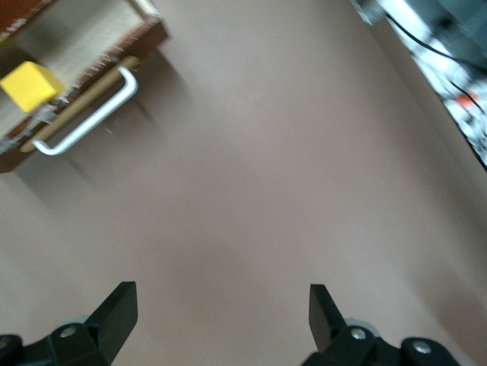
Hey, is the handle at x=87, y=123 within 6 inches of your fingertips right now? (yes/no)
no

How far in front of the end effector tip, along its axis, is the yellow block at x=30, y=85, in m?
0.241 meters

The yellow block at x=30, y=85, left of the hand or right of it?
left

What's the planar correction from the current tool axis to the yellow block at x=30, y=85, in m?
0.268 meters to the left / 0.162 meters up

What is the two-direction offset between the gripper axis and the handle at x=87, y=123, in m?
0.211 meters to the left / 0.116 meters up

